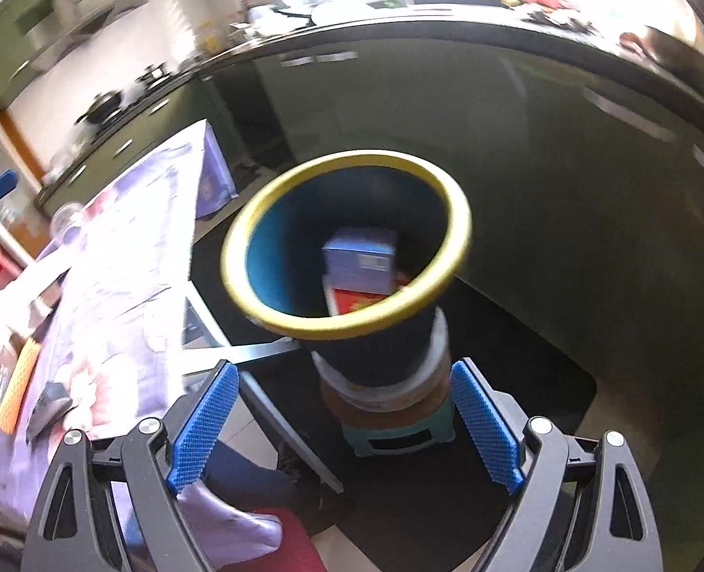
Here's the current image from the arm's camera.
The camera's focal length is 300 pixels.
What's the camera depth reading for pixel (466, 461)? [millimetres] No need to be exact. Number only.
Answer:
616
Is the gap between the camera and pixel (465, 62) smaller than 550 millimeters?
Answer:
Yes.
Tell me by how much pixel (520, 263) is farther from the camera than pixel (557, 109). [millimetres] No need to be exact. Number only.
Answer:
316
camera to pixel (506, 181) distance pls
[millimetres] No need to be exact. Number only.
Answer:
489
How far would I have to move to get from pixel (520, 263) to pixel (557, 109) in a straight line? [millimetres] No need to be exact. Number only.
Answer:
387
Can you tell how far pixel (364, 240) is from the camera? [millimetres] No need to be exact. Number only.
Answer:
329
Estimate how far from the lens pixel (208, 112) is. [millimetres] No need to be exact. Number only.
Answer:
1480
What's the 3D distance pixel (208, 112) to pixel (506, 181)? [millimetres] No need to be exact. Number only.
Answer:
1771
